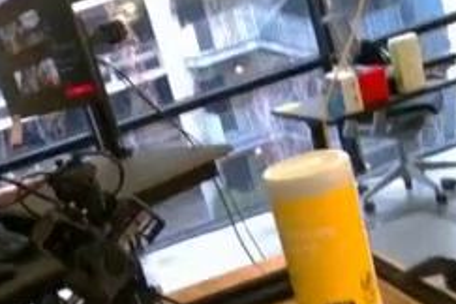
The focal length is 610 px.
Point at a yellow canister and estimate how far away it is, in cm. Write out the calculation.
Location: (310, 179)
Endpoints: (285, 253), (367, 233)
Span in pixels = √((367 − 285)² + (253 − 233)²) = 84 px
Actual span ≈ 10.0 cm
Depth = focal length × actual span / span in pixels = 610 × 10.0 / 84 = 72.6 cm
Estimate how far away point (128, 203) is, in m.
0.703
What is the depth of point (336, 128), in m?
2.673
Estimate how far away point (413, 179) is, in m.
3.650
